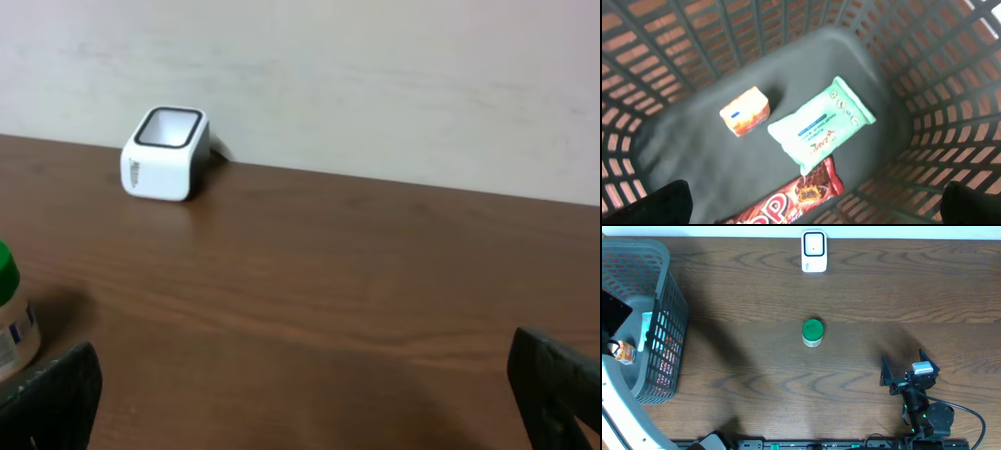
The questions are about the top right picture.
how far away is the red chocolate bar located at (773, 220) from the camera in this shot
(in cm) Format: JSON
Answer: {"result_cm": 32.9}
Looking at this photo, is the small orange box located at (744, 110) or the pale green wipes packet located at (820, 124) farther from where the picture was taken? Format: JSON
Answer: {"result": "pale green wipes packet"}
Quick one: is the small orange box located at (744, 110) under 3 centimetres wide? Format: JSON
Answer: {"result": false}
